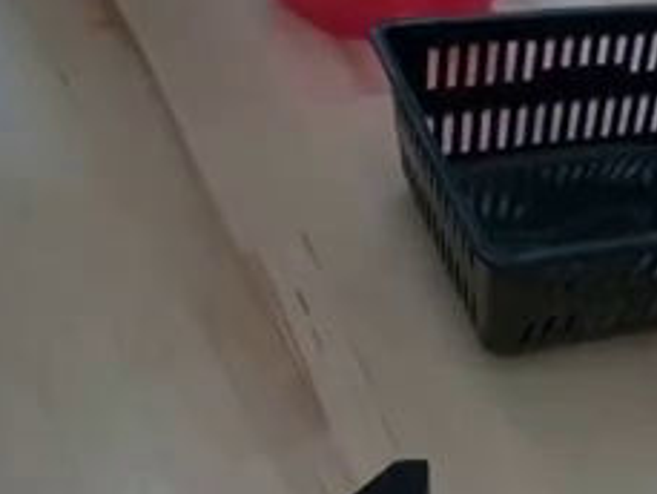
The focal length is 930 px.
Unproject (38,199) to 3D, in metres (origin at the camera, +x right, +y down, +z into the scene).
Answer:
(-0.091, -0.014, 0.315)

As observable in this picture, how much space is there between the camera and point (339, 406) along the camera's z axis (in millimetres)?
257

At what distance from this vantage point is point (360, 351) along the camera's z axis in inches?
10.68

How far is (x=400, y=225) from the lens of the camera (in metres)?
0.311

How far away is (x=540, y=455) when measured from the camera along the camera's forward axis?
0.246 m

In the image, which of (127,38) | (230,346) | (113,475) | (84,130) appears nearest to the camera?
(113,475)

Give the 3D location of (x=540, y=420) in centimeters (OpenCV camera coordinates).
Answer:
(6.0, 4.9, 25.4)

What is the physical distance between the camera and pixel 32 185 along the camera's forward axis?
319 mm

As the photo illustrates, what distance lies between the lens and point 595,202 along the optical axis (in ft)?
1.051

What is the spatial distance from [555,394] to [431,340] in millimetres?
40

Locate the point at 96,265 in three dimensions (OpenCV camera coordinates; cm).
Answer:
(-6.9, 0.6, 29.4)

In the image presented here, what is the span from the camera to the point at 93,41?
15.03 inches

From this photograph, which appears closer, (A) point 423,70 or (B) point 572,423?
(B) point 572,423

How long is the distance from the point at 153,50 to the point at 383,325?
16.3 centimetres

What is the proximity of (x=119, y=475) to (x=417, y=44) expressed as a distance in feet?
0.523

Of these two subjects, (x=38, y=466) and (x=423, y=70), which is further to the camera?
(x=423, y=70)

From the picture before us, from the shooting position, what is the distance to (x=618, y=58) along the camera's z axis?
1.052ft

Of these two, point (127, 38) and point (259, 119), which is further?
point (127, 38)

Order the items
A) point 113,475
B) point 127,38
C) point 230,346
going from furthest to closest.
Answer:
point 127,38 > point 230,346 > point 113,475

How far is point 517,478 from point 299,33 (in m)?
0.221

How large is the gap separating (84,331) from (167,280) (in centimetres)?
3.0

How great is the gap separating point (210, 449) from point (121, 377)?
35 millimetres

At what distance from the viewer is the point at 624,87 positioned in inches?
12.88
